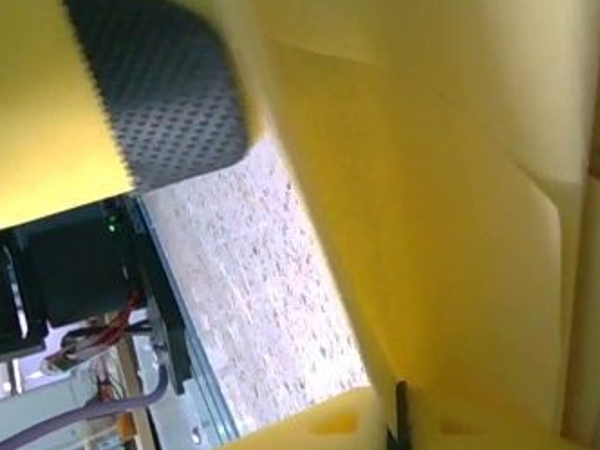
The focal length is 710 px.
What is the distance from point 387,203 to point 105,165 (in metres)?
0.034

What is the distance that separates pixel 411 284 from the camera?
3.45 inches

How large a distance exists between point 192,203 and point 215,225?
36 millimetres

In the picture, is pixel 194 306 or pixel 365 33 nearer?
pixel 365 33

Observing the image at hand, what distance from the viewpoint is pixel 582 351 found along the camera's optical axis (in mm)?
69

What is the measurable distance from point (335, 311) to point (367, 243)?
0.057m

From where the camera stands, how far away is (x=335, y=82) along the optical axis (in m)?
0.084

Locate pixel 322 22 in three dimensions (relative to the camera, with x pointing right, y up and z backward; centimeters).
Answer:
(0.3, 2.4, -8.1)

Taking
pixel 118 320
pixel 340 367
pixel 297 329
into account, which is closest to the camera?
pixel 340 367

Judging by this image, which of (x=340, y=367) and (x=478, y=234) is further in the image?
(x=340, y=367)

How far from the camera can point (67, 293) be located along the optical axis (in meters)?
0.454

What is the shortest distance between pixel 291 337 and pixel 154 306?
263mm

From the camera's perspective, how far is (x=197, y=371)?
0.401m

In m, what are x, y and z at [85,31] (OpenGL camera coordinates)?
(-0.022, 0.020, -0.074)

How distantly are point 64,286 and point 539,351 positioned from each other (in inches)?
16.34

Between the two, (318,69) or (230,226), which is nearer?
(318,69)

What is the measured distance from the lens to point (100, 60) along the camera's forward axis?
0.075 metres

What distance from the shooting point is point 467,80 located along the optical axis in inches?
2.67

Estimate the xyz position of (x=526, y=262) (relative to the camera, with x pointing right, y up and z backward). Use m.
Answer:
(0.023, -0.004, -0.069)

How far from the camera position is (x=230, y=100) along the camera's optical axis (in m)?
0.071

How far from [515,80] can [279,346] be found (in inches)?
5.85

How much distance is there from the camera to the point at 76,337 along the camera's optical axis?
47.8cm

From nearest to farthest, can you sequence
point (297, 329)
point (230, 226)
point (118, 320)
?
point (297, 329) → point (230, 226) → point (118, 320)
